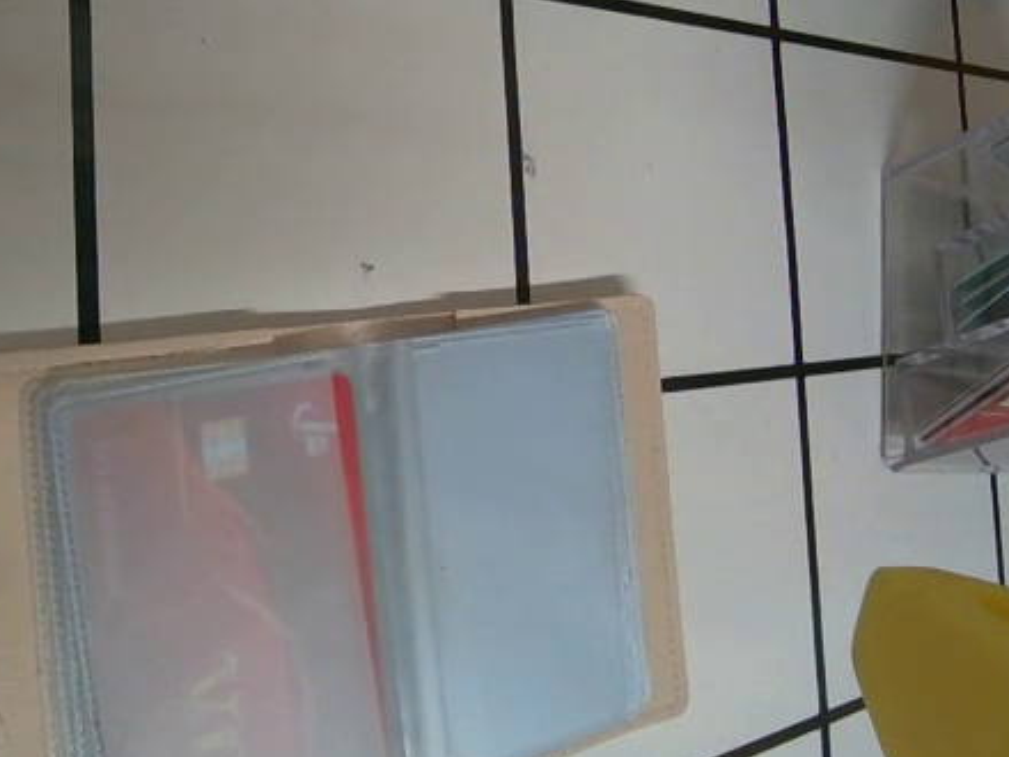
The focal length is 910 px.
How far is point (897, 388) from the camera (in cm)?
28.0
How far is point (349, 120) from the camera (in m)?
0.195
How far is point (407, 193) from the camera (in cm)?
20.1
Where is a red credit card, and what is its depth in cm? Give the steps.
Position in the image: (216, 485)
Edges: (84, 615), (365, 589)
Span in pixels = sqrt((365 - 84)^2 + (615 - 589)^2) = 282 px
True span ≈ 5.3 cm
Distance from the camera = focal length * true span / span in pixels = 910 * 5.3 / 282 = 17.1 cm
